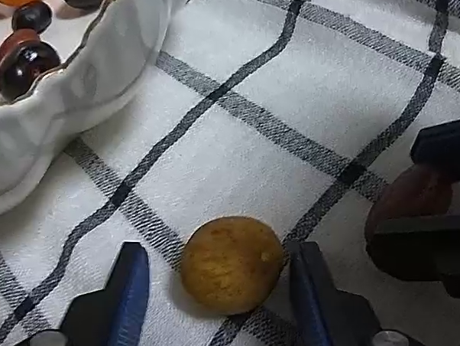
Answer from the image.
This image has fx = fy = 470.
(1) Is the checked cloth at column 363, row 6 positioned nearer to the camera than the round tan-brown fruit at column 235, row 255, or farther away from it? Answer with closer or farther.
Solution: Farther.
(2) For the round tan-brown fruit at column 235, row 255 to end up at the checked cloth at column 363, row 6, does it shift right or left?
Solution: Right.
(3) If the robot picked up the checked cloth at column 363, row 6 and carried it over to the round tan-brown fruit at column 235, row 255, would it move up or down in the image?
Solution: Down.
